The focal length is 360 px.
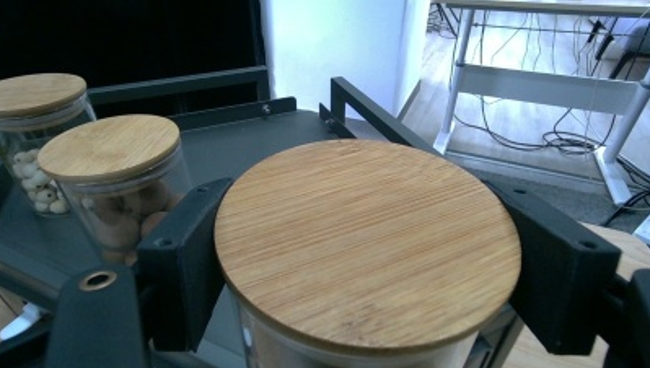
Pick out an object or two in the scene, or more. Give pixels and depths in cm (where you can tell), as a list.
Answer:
- tray [240,145]: 30.9 cm
- round wooden lid [368,230]

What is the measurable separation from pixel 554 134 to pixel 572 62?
1.118 meters

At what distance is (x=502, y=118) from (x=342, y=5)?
1119mm

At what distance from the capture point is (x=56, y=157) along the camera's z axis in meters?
0.153

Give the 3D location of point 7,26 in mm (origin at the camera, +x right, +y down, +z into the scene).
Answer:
(-840, -416, 928)

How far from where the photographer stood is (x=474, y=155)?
5.789 feet

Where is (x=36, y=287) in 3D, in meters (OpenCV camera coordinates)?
(-0.150, 0.054, 0.183)

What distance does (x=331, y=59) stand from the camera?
1911 millimetres

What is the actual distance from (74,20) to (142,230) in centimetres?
125.8

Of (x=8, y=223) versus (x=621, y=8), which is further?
(x=621, y=8)

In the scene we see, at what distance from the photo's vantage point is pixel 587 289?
2.50 inches

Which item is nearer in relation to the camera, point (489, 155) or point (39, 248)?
point (39, 248)

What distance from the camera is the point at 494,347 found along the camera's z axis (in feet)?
0.515

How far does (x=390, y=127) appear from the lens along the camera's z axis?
0.232m

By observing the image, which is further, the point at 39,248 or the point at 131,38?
the point at 131,38

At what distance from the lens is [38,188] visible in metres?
0.214

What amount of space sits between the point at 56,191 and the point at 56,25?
3.714ft

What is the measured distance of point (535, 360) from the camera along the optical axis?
10.49 inches
